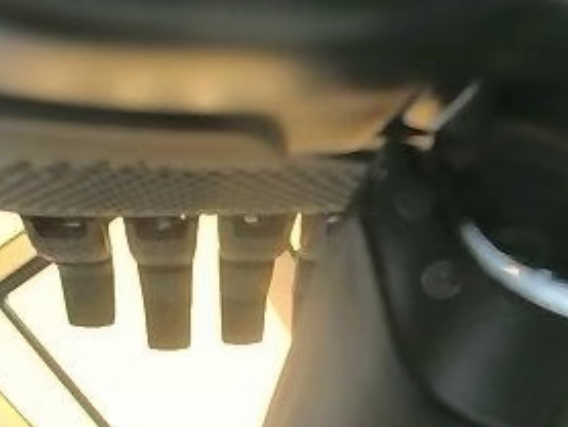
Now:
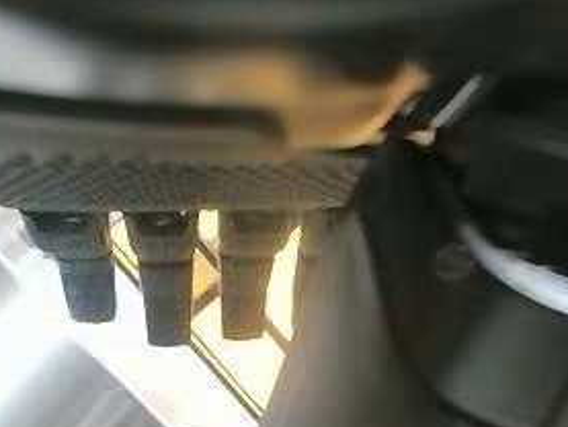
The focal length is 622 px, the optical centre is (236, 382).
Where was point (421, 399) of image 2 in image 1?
on the gripper
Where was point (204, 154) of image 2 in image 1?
on the gripper
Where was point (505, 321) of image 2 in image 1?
on the gripper
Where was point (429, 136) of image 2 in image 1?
on the gripper
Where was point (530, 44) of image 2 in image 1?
on the gripper
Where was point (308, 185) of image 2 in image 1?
on the gripper
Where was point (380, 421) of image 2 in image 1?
on the gripper
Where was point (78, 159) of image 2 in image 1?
on the gripper
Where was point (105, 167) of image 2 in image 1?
on the gripper
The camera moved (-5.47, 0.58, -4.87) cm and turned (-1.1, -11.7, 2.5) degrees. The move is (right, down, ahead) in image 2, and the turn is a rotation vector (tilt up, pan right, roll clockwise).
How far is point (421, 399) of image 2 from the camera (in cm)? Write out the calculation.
Match in image 1: it moves with the camera, so can't triangulate
Depth by eye ≈ 5.1 cm
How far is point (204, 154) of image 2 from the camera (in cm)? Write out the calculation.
Match in image 1: it moves with the camera, so can't triangulate
Depth by eye ≈ 6.7 cm
